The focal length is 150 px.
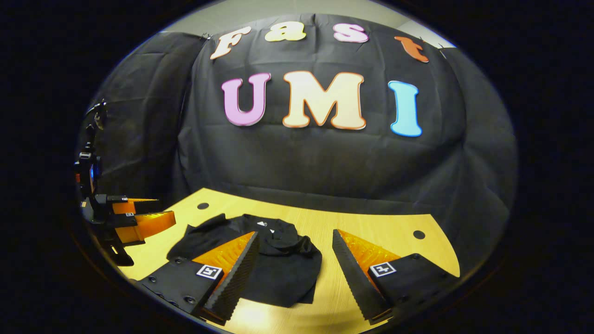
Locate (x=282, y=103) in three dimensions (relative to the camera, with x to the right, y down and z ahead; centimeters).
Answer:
(-4.7, -39.2, 60.1)

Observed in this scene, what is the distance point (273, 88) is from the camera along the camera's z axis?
578mm

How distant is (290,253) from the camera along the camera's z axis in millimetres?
339

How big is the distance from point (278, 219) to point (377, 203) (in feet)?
1.810

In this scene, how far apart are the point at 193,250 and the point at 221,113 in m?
0.683

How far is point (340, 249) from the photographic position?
11.5 centimetres

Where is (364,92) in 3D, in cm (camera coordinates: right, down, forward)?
(32.7, -46.5, 53.9)

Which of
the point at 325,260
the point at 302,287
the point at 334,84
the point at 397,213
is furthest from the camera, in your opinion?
the point at 397,213

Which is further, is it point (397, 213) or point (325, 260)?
point (397, 213)

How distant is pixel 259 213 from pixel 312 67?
763 millimetres

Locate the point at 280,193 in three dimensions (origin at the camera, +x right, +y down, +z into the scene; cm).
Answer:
(-6.1, 6.5, 74.3)

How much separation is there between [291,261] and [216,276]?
0.996ft

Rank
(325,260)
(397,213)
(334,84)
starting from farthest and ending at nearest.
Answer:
1. (397,213)
2. (334,84)
3. (325,260)

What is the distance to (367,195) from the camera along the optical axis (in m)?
0.704

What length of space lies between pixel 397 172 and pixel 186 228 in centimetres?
91.8

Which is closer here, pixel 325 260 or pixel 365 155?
pixel 325 260

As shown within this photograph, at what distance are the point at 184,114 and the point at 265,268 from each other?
3.124 feet

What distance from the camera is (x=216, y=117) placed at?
0.641 m

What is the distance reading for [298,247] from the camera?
1.119ft

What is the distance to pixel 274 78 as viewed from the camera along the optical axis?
22.08 inches

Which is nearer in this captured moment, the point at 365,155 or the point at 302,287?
the point at 302,287

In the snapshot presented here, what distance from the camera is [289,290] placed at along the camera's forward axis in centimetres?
23.6

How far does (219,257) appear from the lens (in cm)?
9.0
